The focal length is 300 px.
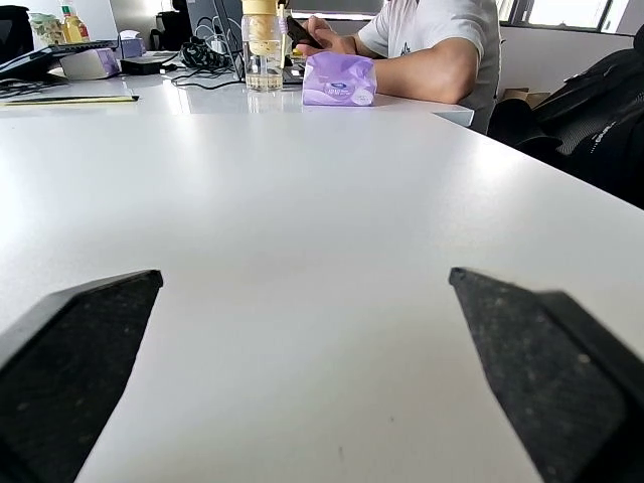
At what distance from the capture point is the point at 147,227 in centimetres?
19.3

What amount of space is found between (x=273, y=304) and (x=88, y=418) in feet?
0.272

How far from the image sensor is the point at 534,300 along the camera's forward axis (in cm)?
6.1

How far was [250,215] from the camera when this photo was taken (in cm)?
21.1

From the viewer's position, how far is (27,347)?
53 millimetres

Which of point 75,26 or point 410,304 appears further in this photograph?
point 75,26

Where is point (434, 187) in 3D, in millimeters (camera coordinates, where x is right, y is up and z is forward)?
(99, 60, 258)

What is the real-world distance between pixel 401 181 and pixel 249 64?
0.483 meters

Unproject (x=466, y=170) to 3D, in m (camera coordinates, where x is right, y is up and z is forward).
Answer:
(0.142, 0.084, 0.290)

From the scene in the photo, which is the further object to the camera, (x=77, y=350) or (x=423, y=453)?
(x=423, y=453)

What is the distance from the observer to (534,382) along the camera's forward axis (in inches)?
2.39

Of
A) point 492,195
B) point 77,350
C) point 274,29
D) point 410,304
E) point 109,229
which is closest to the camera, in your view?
point 77,350

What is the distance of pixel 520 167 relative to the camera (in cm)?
30.2

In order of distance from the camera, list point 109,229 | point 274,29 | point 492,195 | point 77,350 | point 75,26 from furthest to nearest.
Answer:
point 75,26
point 274,29
point 492,195
point 109,229
point 77,350

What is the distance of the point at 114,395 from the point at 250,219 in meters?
0.144

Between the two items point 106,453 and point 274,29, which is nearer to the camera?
point 106,453

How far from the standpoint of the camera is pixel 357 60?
1.643 feet

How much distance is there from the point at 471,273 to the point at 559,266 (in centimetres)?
13.0

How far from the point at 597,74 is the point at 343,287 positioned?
92.0 cm

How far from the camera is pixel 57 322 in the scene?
0.197ft

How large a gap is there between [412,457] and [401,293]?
7.6cm

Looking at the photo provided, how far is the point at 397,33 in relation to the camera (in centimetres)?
76.3

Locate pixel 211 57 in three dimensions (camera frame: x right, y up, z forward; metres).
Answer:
(-0.315, 0.606, 0.921)
